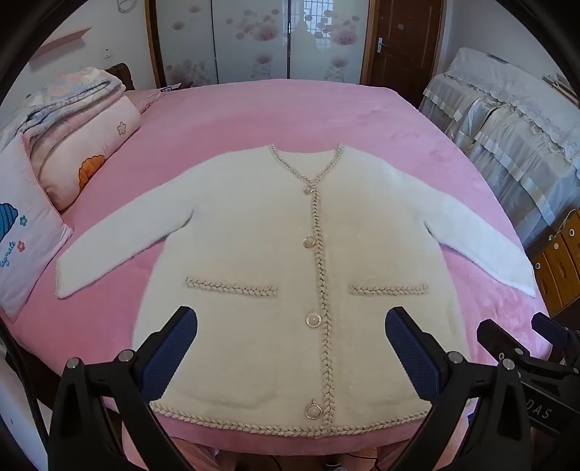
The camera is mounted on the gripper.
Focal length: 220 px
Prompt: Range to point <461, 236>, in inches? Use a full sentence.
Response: Point <461, 236> has a depth from the camera of 16.1 inches.

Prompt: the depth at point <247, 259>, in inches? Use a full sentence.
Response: The z-distance from the camera to point <247, 259> is 14.6 inches.

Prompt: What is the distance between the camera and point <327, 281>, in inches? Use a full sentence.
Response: From the viewpoint of this photo, point <327, 281> is 13.7 inches away.

